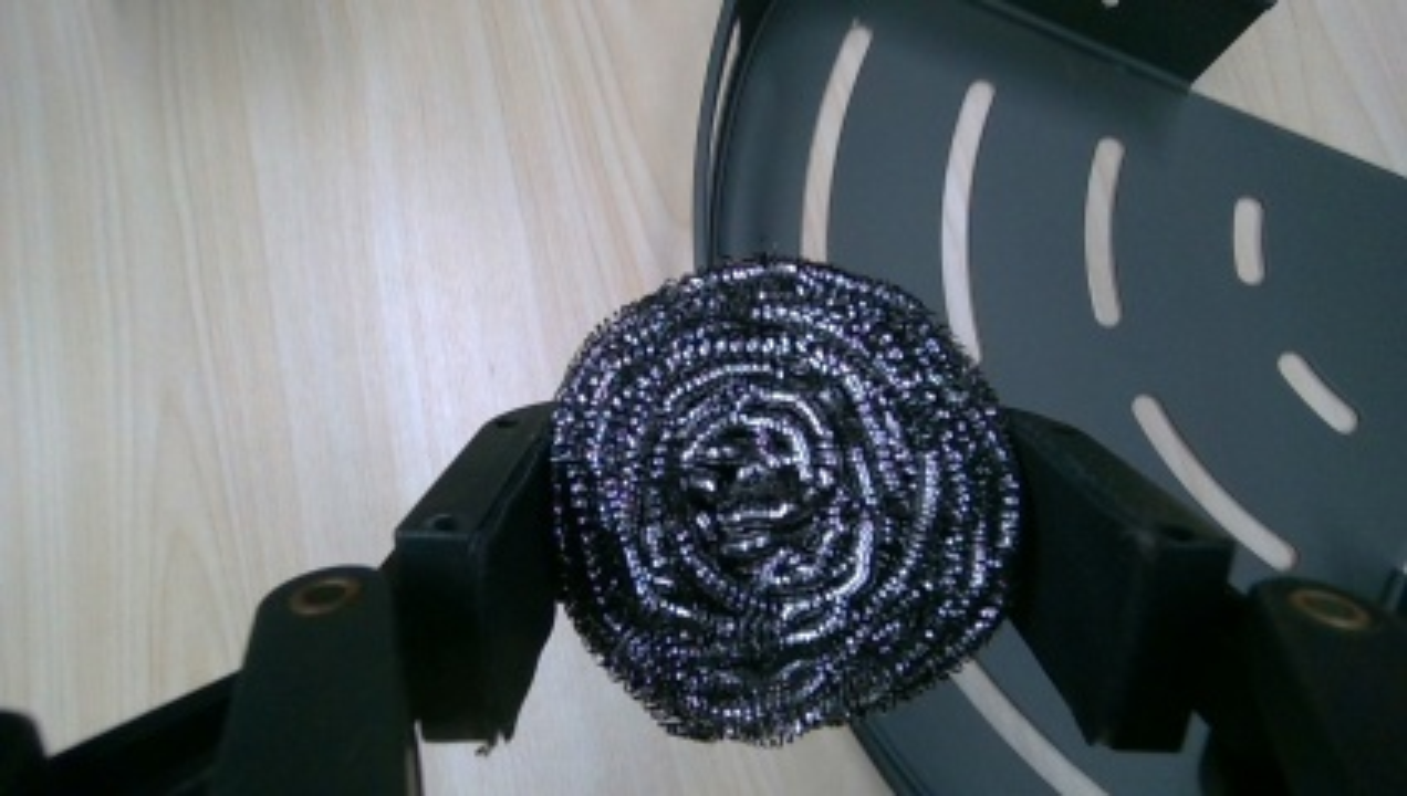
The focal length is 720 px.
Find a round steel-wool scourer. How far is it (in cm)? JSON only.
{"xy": [788, 492], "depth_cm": 6.9}
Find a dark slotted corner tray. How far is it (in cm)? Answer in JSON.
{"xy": [1222, 330], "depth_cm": 19.3}
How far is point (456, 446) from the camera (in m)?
0.210
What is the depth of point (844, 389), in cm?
7.1
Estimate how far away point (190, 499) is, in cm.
21.4
